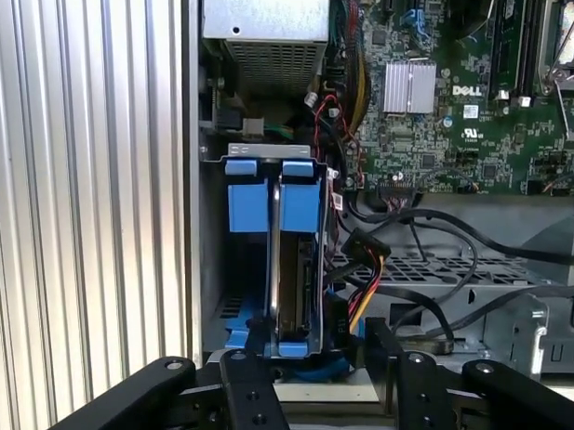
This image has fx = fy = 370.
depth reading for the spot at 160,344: 37 centimeters.
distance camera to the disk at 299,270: 21 centimeters.
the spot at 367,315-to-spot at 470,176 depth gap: 8 centimeters.
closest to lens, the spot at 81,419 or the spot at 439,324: The spot at 81,419.
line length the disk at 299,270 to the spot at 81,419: 15 centimeters.
